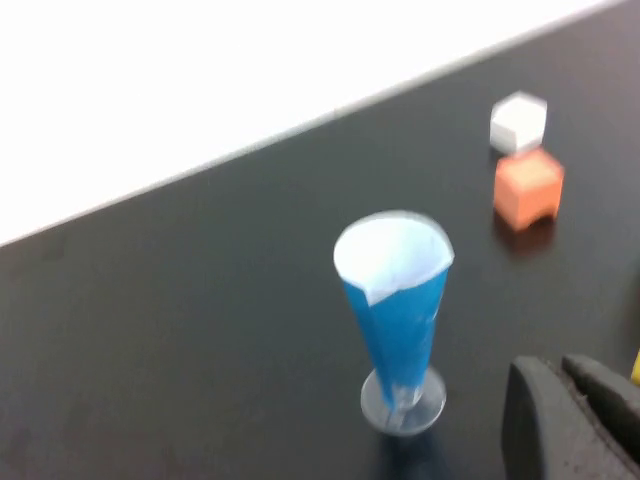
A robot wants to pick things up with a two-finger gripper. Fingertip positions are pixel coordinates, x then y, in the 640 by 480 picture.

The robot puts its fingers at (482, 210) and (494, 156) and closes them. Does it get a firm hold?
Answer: No

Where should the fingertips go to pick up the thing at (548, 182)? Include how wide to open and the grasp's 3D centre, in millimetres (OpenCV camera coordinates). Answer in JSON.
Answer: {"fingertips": [[488, 190], [564, 209]], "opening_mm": 64, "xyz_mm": [172, -39, 516]}

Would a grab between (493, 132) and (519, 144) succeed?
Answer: No

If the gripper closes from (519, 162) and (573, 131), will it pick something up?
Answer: No

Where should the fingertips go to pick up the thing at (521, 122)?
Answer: [[479, 131], [555, 133]]

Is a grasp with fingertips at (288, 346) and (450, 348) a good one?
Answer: No

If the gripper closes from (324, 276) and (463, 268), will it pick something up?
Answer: Yes

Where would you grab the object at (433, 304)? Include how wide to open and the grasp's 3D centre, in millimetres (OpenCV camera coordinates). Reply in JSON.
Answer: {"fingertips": [[320, 296], [470, 287]], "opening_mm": 80, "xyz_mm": [39, 25, 325]}

